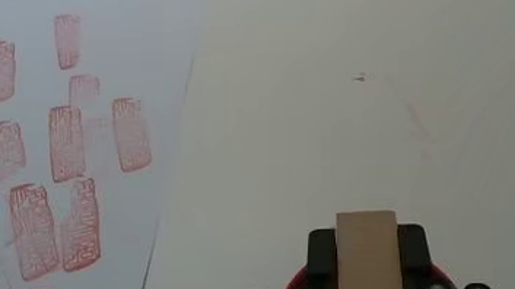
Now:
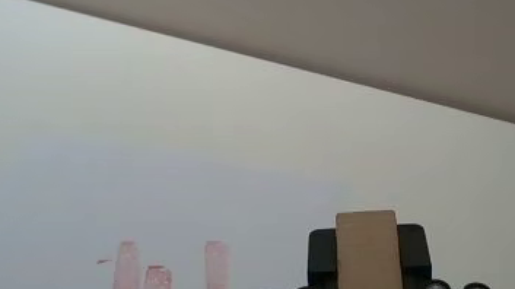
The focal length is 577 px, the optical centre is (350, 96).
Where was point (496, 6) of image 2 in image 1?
out of view
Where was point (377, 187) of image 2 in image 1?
out of view
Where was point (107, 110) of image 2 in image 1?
out of view
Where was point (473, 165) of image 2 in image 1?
out of view
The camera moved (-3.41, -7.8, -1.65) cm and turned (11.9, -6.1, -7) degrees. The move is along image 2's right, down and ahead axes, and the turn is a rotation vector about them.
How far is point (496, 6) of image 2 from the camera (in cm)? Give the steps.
Same point in image 1: out of view, so can't triangulate
Estimated depth ≈ 41.7 cm
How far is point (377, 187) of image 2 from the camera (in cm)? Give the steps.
Same point in image 1: out of view, so can't triangulate
Estimated depth ≈ 38.7 cm
